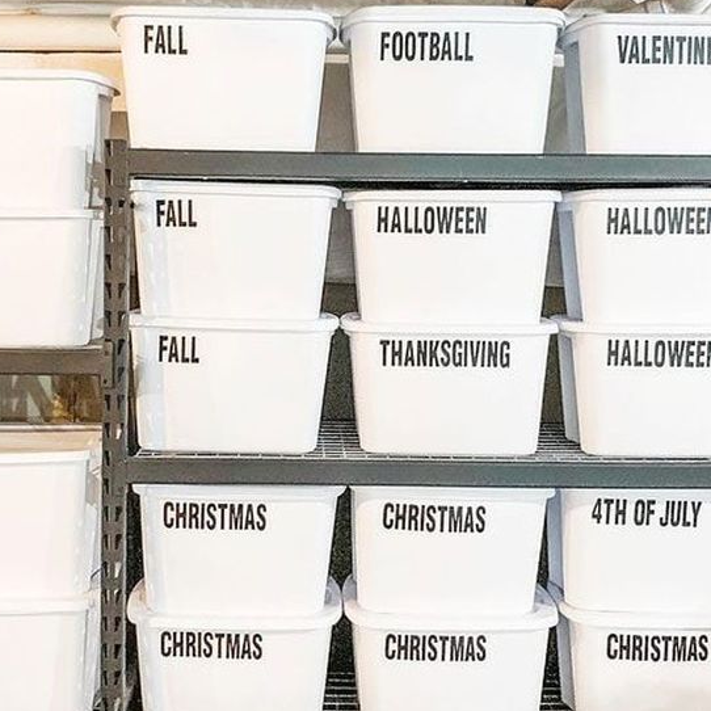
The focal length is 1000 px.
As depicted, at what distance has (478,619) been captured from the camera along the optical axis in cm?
214

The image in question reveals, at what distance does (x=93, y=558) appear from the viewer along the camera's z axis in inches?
86.1

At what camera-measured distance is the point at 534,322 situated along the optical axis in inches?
83.2

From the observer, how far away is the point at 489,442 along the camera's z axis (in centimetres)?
212

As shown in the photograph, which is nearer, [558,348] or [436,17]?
[436,17]

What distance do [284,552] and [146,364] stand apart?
0.50 metres

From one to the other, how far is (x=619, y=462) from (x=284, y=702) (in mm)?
884

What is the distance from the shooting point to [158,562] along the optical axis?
2106 mm

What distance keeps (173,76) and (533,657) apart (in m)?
1.43

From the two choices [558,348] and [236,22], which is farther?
[558,348]

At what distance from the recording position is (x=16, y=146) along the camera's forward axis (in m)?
2.04

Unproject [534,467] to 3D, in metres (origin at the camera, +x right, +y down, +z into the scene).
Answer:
(0.37, 0.23, 2.09)

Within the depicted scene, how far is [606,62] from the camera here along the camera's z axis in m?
2.07

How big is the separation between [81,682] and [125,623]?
199 millimetres

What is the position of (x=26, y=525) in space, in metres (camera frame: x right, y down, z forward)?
(-0.70, 0.36, 2.09)

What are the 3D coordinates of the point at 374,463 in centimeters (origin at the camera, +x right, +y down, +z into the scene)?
(4, 22, 207)

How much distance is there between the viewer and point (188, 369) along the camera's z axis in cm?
206

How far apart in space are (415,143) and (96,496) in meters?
1.01

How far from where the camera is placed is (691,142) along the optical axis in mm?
2102

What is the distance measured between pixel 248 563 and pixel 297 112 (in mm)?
943
